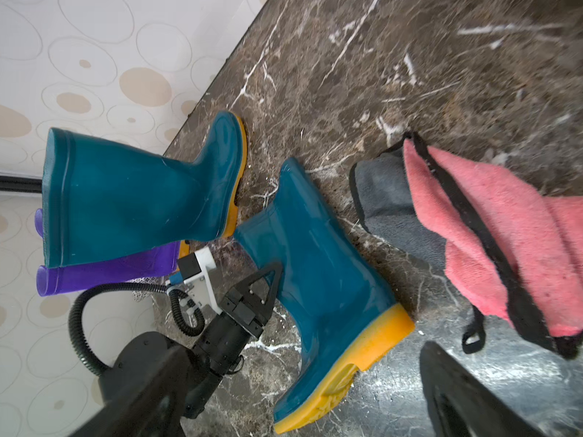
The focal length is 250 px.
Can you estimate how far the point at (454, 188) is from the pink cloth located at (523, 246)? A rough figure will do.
I'd say 7 cm.

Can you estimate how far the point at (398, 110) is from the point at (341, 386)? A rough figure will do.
I'd say 32 cm.

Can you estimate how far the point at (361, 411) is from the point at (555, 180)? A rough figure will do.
I'd say 33 cm.

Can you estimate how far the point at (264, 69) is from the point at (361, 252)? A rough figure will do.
I'd say 37 cm.

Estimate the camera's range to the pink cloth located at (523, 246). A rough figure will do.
Somewhere near 18 cm.

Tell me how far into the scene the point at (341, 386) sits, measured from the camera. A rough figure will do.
28 cm or so.

